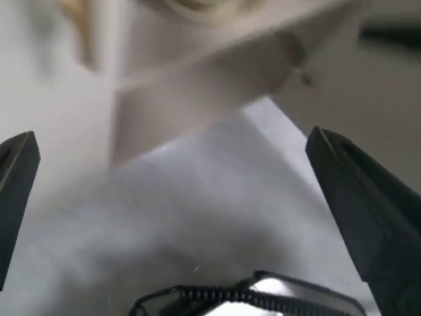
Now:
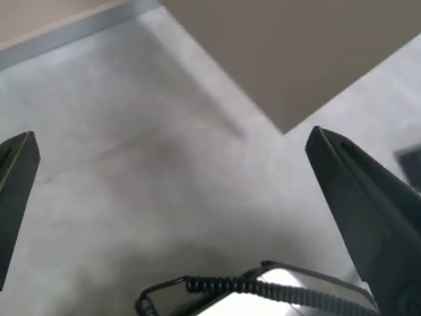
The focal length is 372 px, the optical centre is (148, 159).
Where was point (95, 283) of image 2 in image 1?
out of view
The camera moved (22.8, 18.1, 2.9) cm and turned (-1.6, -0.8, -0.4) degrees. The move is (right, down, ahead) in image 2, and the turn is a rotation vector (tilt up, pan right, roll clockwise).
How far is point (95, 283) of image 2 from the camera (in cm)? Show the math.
Same point in image 1: out of view, so can't triangulate
Depth by eye ≈ 66.0 cm
